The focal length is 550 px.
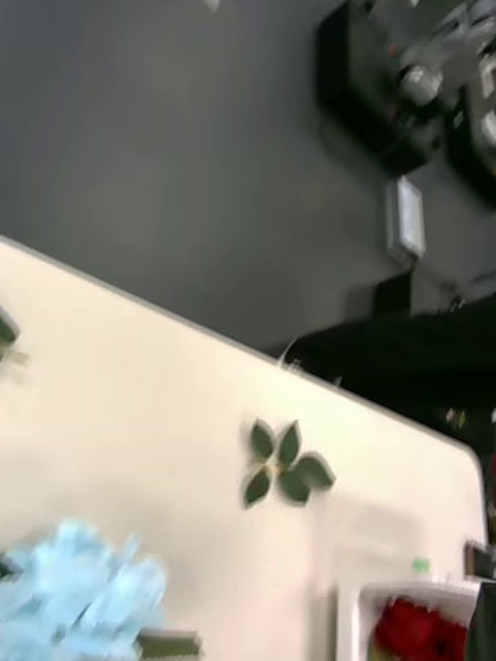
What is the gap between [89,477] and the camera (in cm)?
46.8

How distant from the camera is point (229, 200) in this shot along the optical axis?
1867mm

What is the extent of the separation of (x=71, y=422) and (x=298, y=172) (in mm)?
1905

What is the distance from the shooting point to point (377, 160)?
2.722 m

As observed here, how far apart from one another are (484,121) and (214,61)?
2.325m

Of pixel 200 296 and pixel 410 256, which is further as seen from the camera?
pixel 410 256

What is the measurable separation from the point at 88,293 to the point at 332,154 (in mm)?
2126

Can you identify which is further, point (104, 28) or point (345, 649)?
point (104, 28)

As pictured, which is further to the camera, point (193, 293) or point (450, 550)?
point (193, 293)

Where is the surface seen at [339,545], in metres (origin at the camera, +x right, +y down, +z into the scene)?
(0.113, 0.265, 0.674)

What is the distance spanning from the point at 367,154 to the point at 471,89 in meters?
1.524

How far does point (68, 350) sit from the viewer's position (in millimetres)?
485

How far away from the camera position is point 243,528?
0.574 m

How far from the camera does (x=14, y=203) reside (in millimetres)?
1310

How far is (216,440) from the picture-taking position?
577 mm

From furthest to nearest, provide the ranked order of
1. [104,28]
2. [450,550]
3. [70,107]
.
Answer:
[104,28] > [70,107] > [450,550]

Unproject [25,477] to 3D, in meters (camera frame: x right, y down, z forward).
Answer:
(-0.178, 0.118, 0.429)

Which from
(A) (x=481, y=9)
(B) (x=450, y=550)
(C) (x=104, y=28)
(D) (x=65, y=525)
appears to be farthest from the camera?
(A) (x=481, y=9)

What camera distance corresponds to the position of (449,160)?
345.4 cm

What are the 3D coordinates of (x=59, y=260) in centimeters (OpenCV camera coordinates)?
(-47.6, -17.7, 135.4)

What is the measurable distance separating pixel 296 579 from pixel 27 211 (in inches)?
43.29

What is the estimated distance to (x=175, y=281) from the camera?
1.605 m

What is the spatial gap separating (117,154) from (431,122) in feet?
6.660
